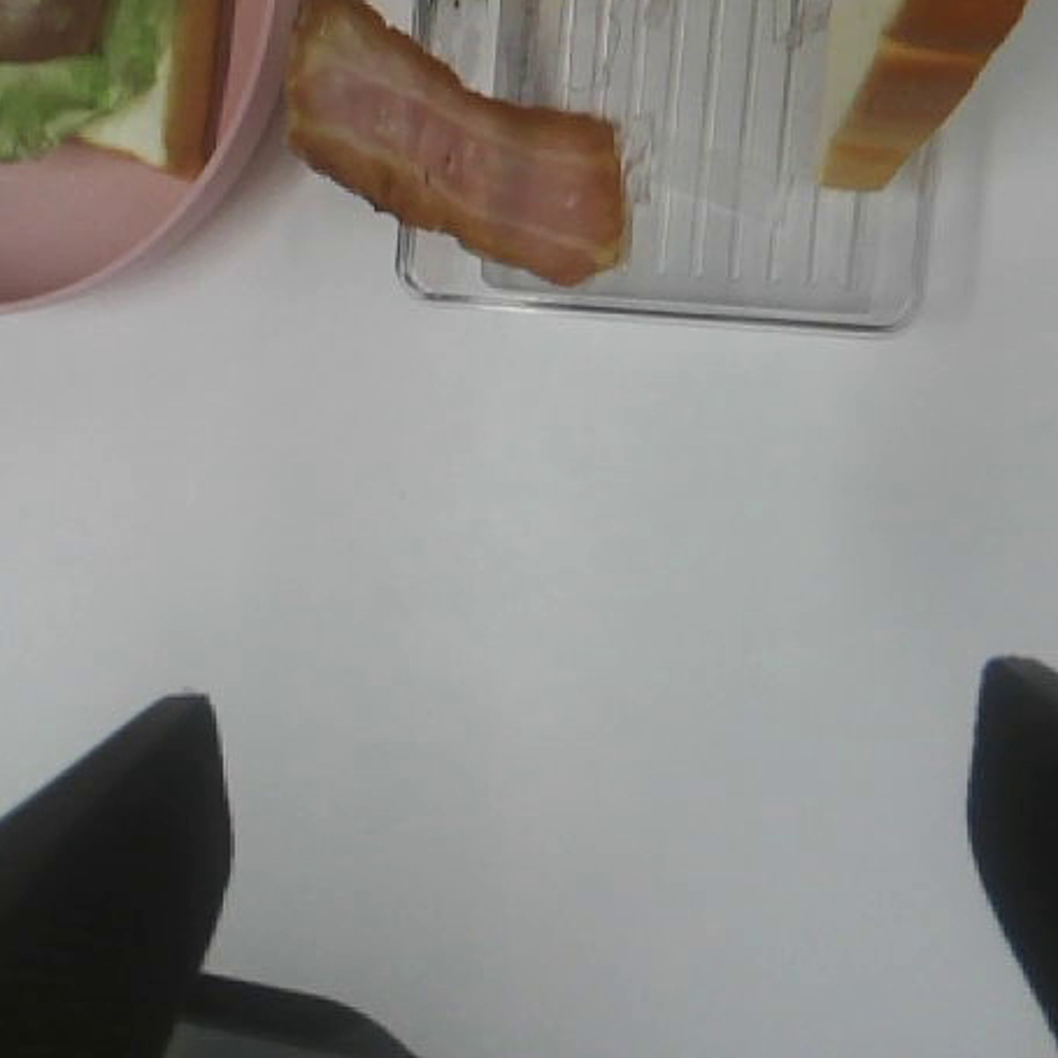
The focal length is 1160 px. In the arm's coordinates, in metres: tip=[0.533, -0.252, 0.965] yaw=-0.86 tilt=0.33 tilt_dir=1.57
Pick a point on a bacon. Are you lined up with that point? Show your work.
Bacon: at (522, 184)
Going straight down, the gripper lands at: (754, 457)
Gap right in the image ≈ -0.067 m
Gap up in the image ≈ 0.077 m
Image right, in the arm's axes = (cos(yaw), sin(yaw)) = (cos(-0.86), sin(-0.86)) = (0.652, -0.758)
Image up, in the arm's axes = (-sin(yaw), cos(yaw)) = (0.758, 0.652)
Move = gap right × image right + gap up × image up = -0.067 × (0.652, -0.758) + 0.077 × (0.758, 0.652) = (0.015, 0.101) m
New position = tip + move = (0.533, -0.252) + (0.015, 0.101) = (0.548, -0.151) m
Length of the move = √(0.015² + 0.101²) = 0.102 m
Lined up (within 0.02 m)? 0.102 ≥ 0.02, so no
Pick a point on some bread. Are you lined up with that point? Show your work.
Bread: at (926, 10)
Going straight down, the gripper lands at: (754, 457)
Gap right in the image ≈ 0.036 m
Gap up in the image ≈ 0.097 m
Image right, in the arm's axes = (cos(yaw), sin(yaw)) = (cos(-0.86), sin(-0.86)) = (0.652, -0.758)
Image up, in the arm's axes = (-sin(yaw), cos(yaw)) = (0.758, 0.652)
Move = gap right × image right + gap up × image up = 0.036 × (0.652, -0.758) + 0.097 × (0.758, 0.652) = (0.097, 0.036) m
New position = tip + move = (0.533, -0.252) + (0.097, 0.036) = (0.630, -0.216) m
Length of the move = √(0.097² + 0.036²) = 0.103 m
Lined up (within 0.02 m)? 0.103 ≥ 0.02, so no
